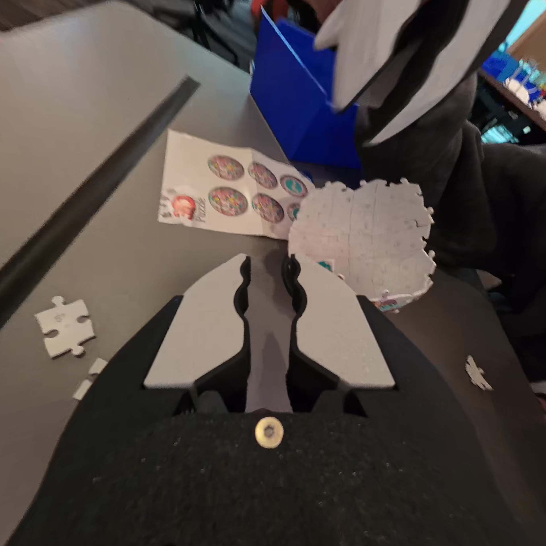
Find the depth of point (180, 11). 166.0 centimeters
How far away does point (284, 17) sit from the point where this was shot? 227.7 centimeters
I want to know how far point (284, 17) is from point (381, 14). 328.0 centimeters
